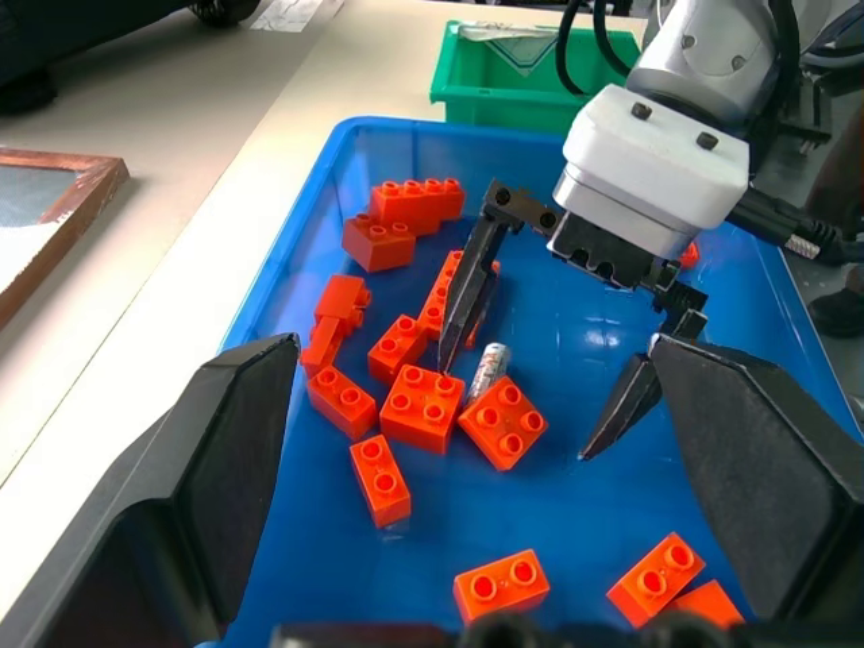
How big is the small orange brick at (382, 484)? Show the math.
Actual size ≈ 3.1 cm
Opposite edges: (366, 440), (396, 520)
Size in the image = sqrt((396 - 366)^2 + (520 - 440)^2) = 85 px
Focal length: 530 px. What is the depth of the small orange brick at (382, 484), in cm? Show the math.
Depth = focal length * actual size / size in the image = 530 * 3.1 / 85 = 19.3 cm
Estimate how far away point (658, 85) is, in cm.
17.3
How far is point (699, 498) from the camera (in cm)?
8.4
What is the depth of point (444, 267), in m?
0.277
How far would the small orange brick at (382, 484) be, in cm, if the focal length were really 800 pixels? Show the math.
Depth = focal length * actual size / size in the image = 800 * 3.1 / 85 = 29.2 cm
